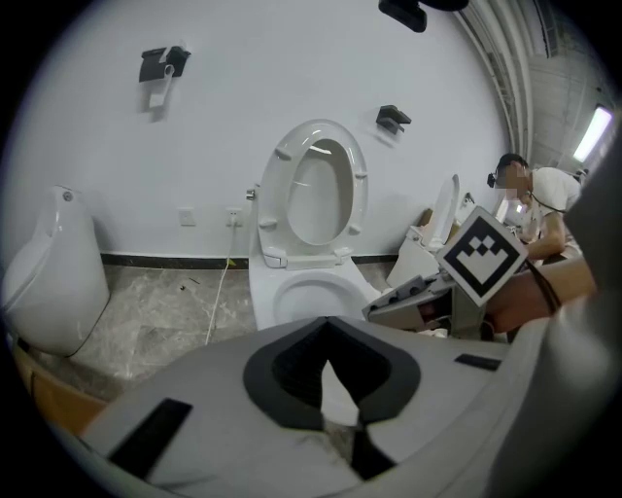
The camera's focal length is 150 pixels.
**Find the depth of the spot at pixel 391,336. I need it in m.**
0.072

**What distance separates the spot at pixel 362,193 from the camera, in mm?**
457

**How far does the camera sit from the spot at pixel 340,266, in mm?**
524

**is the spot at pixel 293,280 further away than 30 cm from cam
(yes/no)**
yes

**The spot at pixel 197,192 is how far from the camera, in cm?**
52.3

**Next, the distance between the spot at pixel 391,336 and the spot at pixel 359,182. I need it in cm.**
45.4

